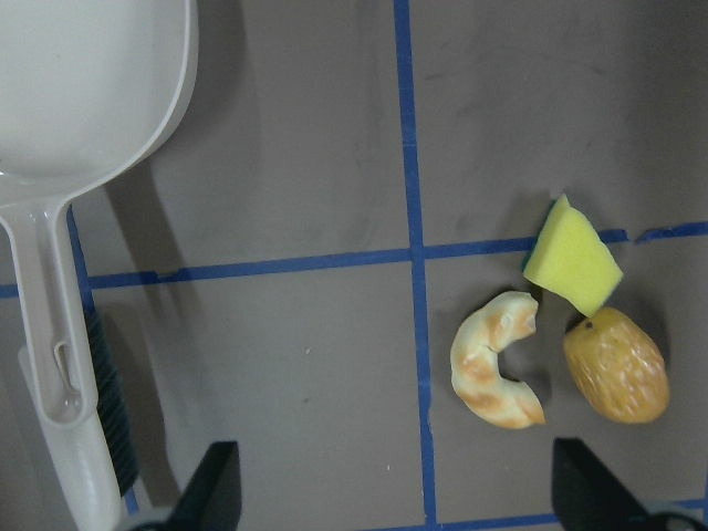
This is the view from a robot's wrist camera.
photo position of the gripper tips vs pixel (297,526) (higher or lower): higher
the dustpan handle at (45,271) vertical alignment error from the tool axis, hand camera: up by 4 cm
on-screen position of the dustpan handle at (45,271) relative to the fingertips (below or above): above
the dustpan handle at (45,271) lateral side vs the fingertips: left
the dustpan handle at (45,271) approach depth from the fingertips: 14 cm
